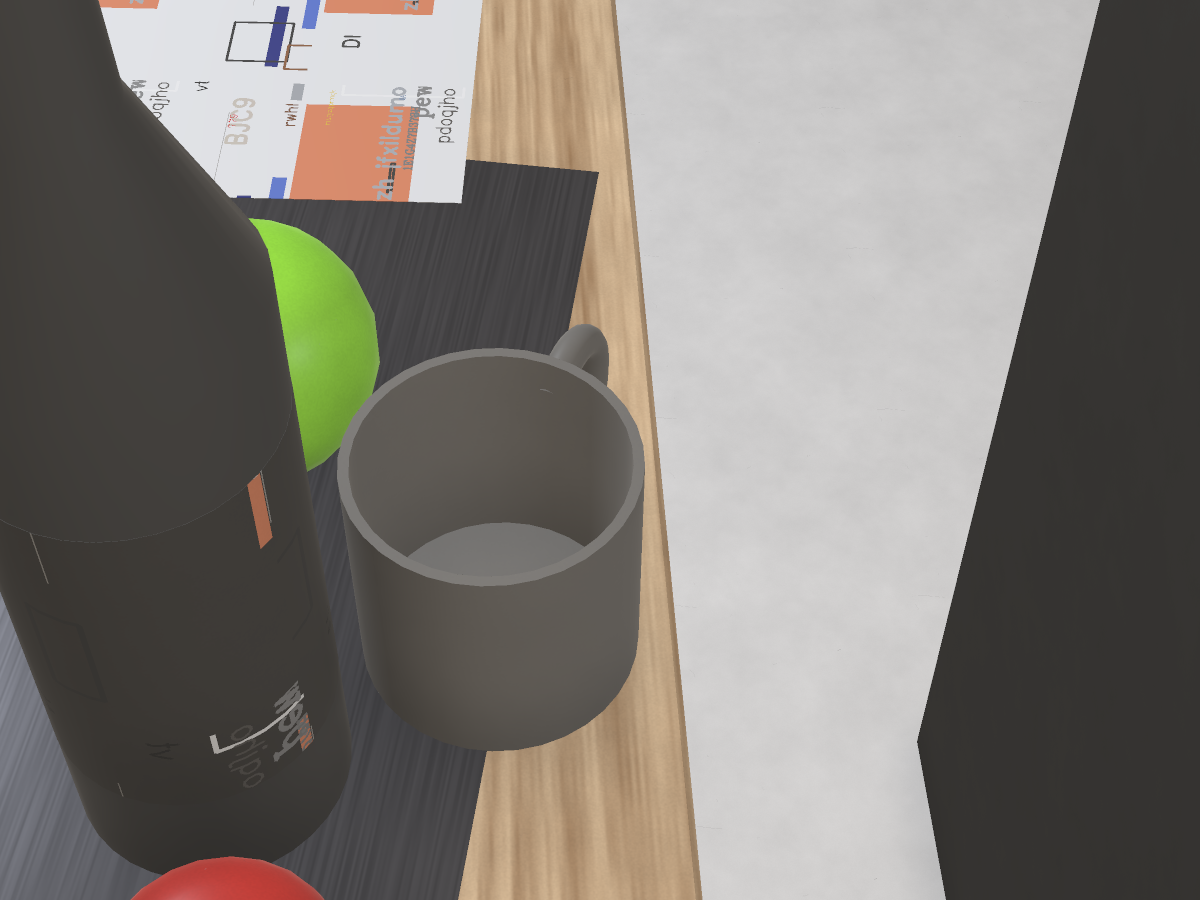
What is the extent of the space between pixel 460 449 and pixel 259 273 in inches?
6.75

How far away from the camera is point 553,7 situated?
2.536 feet

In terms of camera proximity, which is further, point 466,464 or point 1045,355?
point 1045,355

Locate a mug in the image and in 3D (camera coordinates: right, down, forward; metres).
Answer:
(497, 507), at (-0.031, 0.017, 0.600)

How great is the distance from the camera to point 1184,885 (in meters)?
0.911

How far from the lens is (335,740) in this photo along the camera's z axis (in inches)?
20.94

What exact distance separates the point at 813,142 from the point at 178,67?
1283mm

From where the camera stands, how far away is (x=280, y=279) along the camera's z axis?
573 mm

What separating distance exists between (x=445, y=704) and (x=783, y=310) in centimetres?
130.6

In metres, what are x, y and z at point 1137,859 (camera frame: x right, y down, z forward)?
(0.265, 0.202, 0.980)

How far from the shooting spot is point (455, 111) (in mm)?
732

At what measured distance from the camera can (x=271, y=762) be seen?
0.502 metres

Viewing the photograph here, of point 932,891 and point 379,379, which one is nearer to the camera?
point 379,379

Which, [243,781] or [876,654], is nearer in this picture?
[243,781]

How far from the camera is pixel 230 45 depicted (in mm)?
756

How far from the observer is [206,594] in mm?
441

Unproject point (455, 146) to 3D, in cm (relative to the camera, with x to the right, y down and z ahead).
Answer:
(-5.2, -11.0, 72.0)

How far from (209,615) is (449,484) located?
0.148 metres
